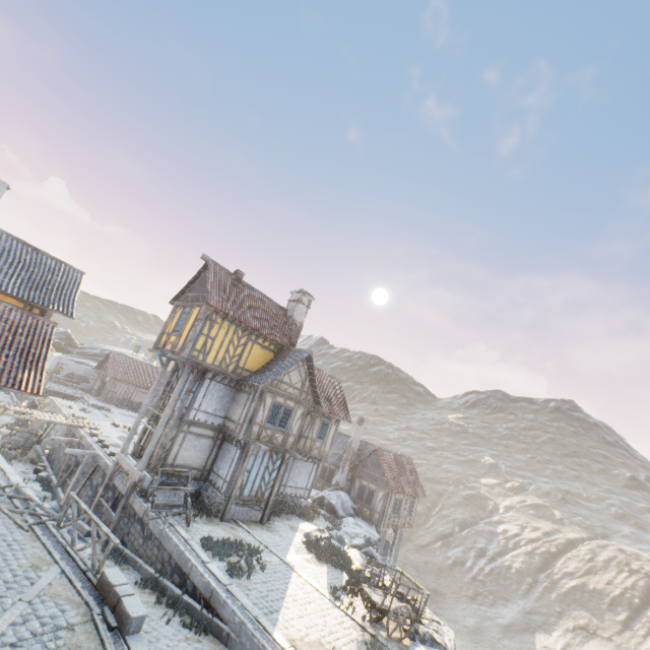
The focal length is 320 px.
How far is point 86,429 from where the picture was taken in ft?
79.3

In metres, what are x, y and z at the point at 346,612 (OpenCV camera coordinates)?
(0.82, 10.76, 12.15)

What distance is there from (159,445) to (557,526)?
214 feet

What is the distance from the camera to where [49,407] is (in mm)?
30766

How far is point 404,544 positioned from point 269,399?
41.5 m

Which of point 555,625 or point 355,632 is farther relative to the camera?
point 555,625

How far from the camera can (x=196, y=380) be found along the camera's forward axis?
1812cm

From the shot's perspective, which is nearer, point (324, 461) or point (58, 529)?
point (58, 529)

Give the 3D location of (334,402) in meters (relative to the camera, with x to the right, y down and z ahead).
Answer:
(0.73, 5.88, 24.59)

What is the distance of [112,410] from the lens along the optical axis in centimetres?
3609

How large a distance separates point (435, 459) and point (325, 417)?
6411 cm

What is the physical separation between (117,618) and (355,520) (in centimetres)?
2117

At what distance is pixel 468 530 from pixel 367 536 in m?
38.5

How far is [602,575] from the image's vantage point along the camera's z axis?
1623 inches

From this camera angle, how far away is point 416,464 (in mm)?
70562

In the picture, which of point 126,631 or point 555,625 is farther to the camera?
point 555,625

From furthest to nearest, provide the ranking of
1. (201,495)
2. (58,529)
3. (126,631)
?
1. (201,495)
2. (58,529)
3. (126,631)

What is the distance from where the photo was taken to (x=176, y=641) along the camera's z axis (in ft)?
31.1

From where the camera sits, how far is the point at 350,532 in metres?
21.5

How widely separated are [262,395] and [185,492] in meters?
5.89

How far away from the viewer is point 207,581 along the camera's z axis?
11047mm

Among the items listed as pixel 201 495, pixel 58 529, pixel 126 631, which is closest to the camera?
pixel 126 631

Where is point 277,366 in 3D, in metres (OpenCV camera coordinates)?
(-2.86, 2.49, 19.70)
